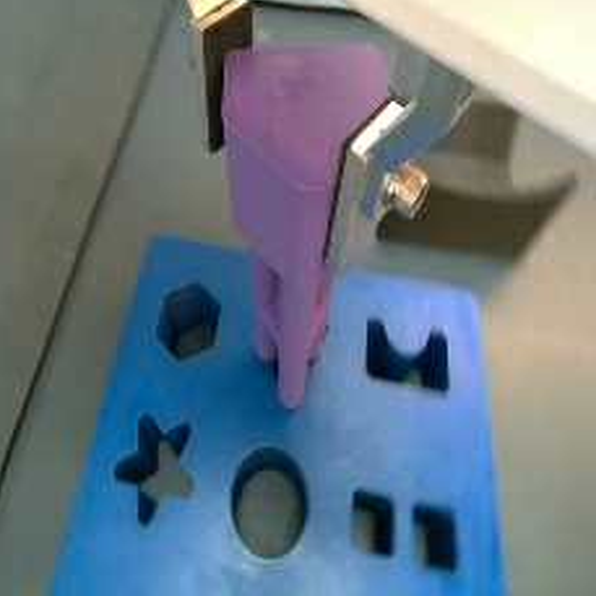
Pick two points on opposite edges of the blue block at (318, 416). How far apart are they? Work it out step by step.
Real size ≈ 22.8 cm
Edge pixels: (102, 416), (487, 416)
Size in the image = 487 − 102 = 385 px
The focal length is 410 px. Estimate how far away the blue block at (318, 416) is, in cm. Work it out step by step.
Distance = focal length × real size ÷ size in the image = 410 × 22.8 ÷ 385 = 24.3 cm
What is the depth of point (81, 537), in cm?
21.7
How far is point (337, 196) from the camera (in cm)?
14.3
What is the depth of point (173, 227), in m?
0.357
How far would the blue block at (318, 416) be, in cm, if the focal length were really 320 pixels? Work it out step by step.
Distance = focal length × real size ÷ size in the image = 320 × 22.8 ÷ 385 = 19.0 cm
